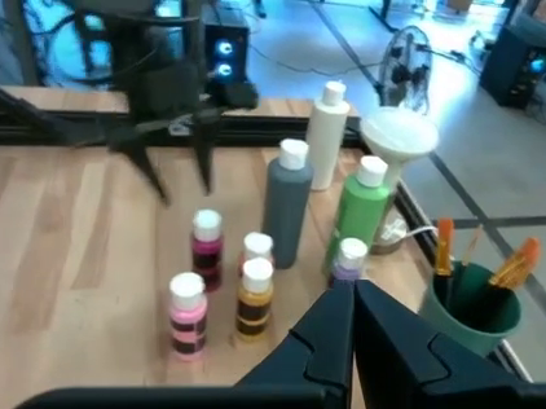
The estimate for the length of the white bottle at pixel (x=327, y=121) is 162mm.
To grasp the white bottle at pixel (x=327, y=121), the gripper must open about 51mm.
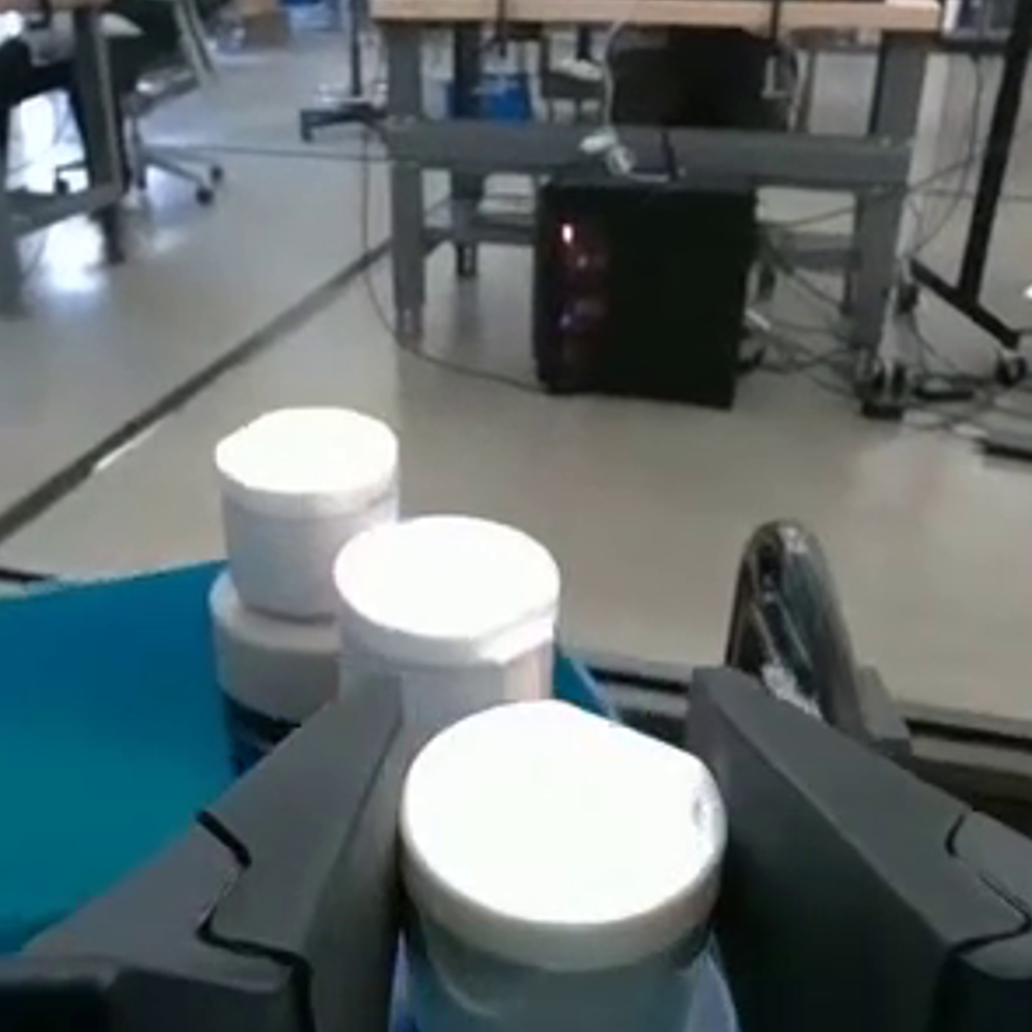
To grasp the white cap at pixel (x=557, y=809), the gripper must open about 25mm.
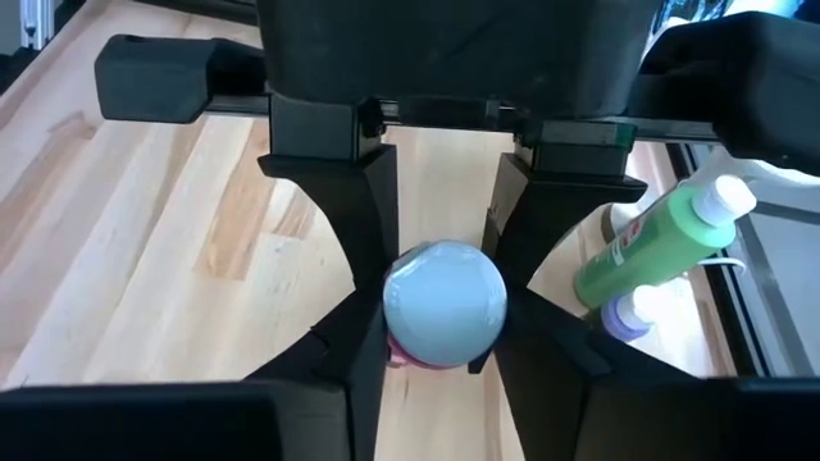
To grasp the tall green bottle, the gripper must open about 51mm.
